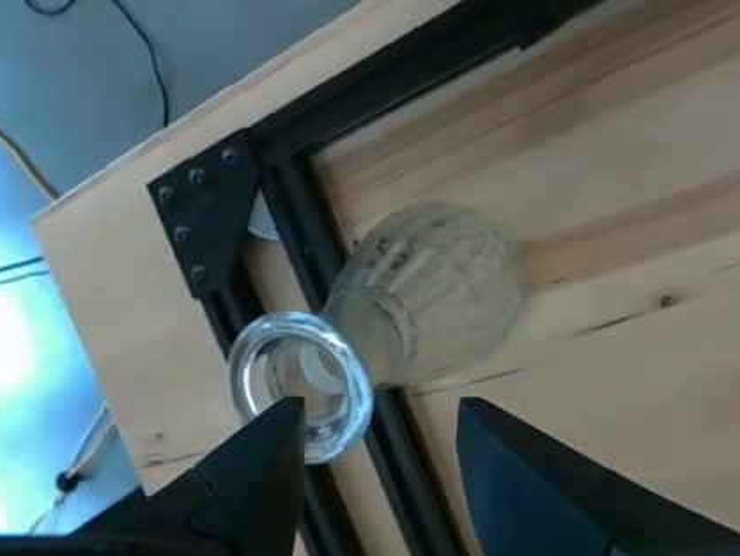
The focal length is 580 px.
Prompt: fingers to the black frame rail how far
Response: 17.5 cm.

